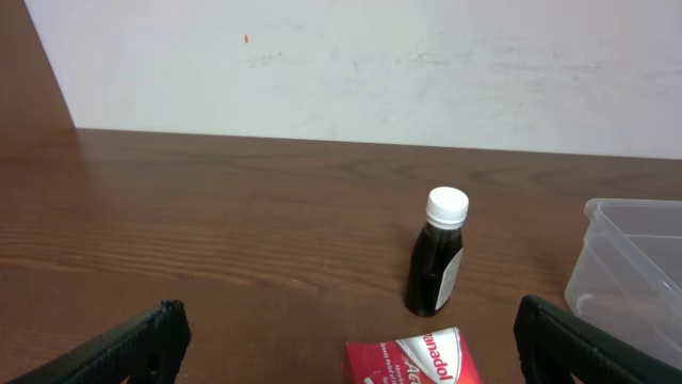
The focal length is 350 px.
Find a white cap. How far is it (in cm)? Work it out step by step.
Position in the image: (448, 207)
Edge pixels: (426, 208), (468, 208)
Size in pixels = 468 - 426 = 42 px
True size: about 3.0 cm
Depth = focal length * true size / size in pixels = 350 * 3.0 / 42 = 25.0 cm
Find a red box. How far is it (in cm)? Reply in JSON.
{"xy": [413, 361], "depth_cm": 22.8}
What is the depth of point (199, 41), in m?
0.54
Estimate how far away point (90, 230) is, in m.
0.39
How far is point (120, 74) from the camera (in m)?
0.59
